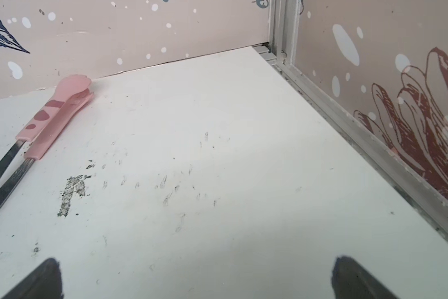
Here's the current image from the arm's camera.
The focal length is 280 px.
Is it a move to the right to line the TCP up with the pink handle at (73,83)? Answer yes or no.
no

Could you estimate how far the pink handle at (73,83) is from the camera? Reply in plain English.
Approximately 37.4cm.

